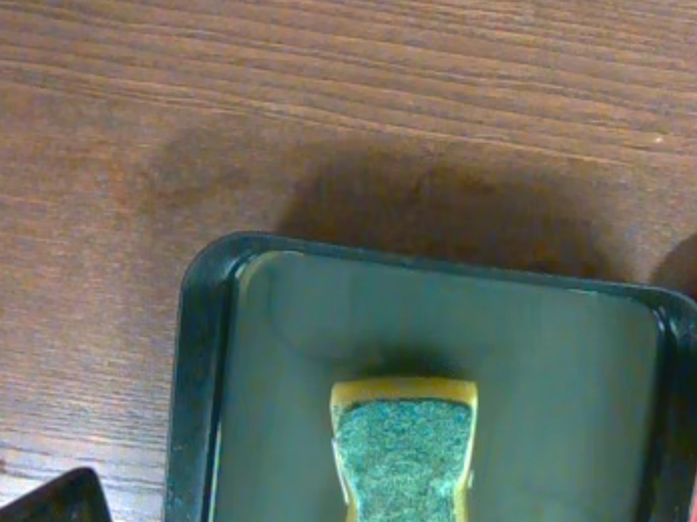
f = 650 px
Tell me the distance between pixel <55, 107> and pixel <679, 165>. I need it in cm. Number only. 25.5
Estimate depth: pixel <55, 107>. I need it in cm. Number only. 28.4
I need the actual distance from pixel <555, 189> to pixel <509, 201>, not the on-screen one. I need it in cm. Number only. 1.9
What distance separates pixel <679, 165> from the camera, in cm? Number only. 24.6
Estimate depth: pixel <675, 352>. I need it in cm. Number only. 23.9
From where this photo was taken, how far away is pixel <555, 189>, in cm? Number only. 25.5
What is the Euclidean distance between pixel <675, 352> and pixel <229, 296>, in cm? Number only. 17.7
